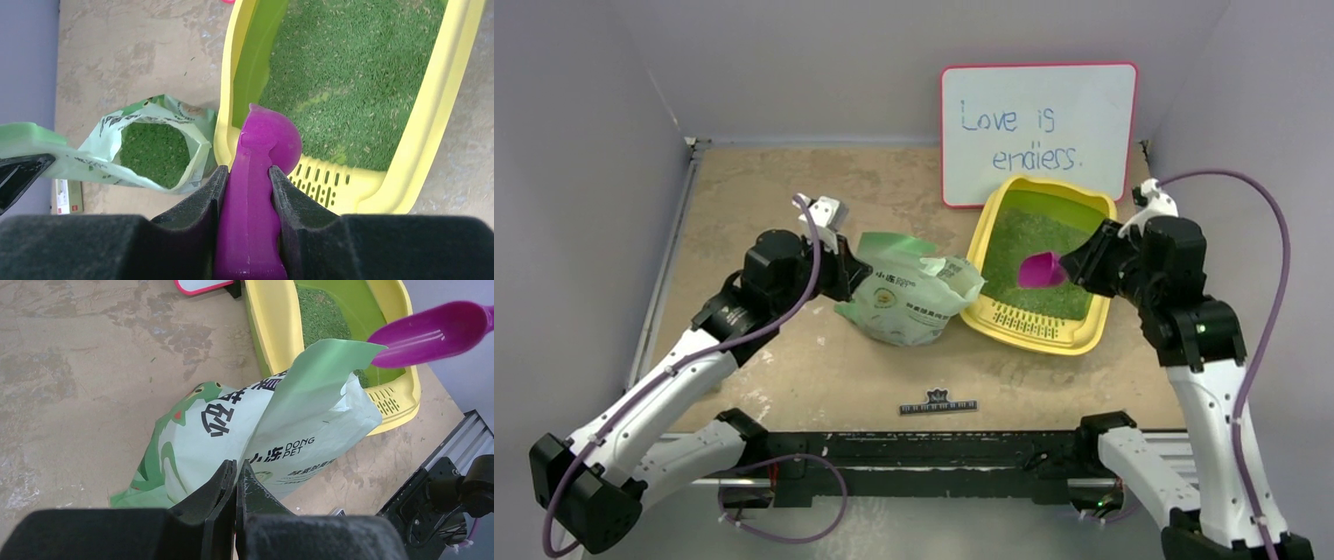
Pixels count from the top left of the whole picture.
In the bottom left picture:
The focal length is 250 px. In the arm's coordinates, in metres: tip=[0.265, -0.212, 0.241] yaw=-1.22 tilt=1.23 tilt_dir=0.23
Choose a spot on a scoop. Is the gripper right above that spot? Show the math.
Scoop: at (431, 335)
Spot straight below the gripper: (191, 497)
Error right in the image ≈ 0.229 m
Error up in the image ≈ 0.168 m
Image right, in the arm's axes = (cos(yaw), sin(yaw)) = (cos(-1.22), sin(-1.22)) = (0.344, -0.939)
Image up, in the arm's axes = (-sin(yaw), cos(yaw)) = (0.939, 0.344)
Move = error right · image right + error up · image up = 0.229 · (0.344, -0.939) + 0.168 · (0.939, 0.344) = (0.237, -0.157) m
New position = tip + move = (0.265, -0.212) + (0.237, -0.157) = (0.502, -0.369) m
Distance to move = √(0.237² + (-0.157)²) = 0.284 m
Lined up (within 0.02 m)? 0.284 ≥ 0.02, so no
